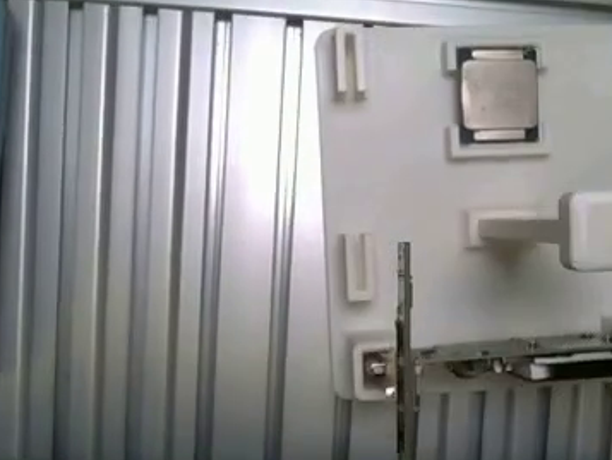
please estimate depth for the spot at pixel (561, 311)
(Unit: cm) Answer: 38
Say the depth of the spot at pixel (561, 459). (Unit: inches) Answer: 15
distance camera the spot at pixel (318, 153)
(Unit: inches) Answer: 15
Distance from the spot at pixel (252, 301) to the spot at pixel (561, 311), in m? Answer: 0.18
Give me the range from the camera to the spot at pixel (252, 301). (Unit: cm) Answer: 38
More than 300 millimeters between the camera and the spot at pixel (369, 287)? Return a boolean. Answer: true
